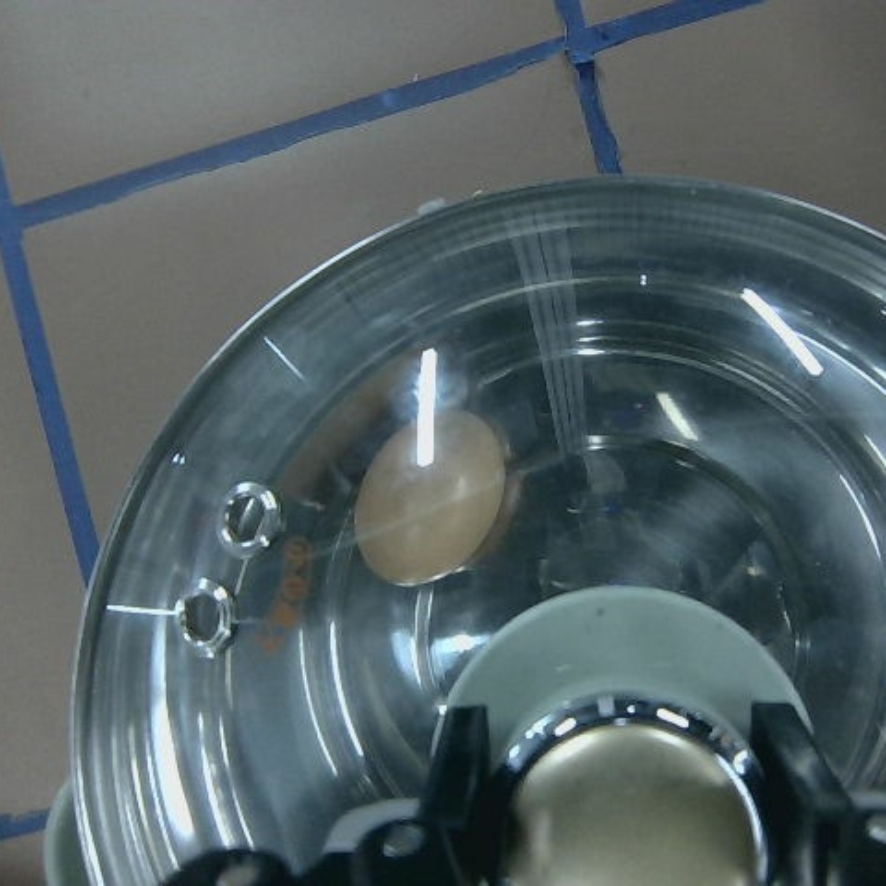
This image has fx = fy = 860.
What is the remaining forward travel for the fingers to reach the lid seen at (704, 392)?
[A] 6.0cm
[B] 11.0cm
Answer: B
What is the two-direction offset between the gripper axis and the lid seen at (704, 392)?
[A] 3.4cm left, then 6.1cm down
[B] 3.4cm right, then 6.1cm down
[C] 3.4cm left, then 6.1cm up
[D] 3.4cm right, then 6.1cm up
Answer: D
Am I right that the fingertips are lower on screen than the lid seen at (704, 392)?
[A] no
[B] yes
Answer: B
